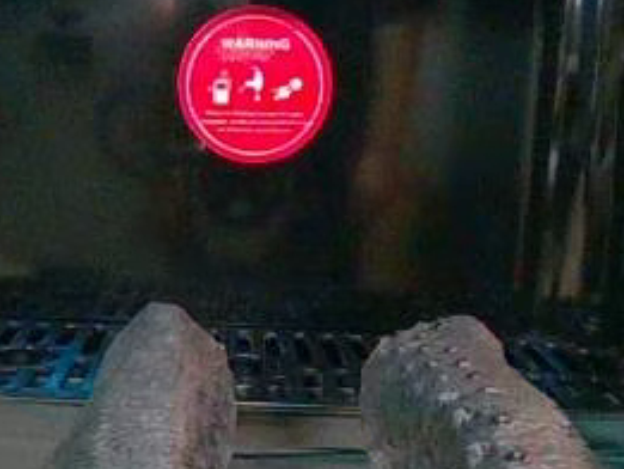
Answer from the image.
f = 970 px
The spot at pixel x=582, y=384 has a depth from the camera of 11.0 in.
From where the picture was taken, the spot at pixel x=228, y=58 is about 11.4 in away.
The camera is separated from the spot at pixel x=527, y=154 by 11.9 in.
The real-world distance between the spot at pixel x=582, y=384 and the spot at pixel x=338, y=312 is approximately 3.1 in.
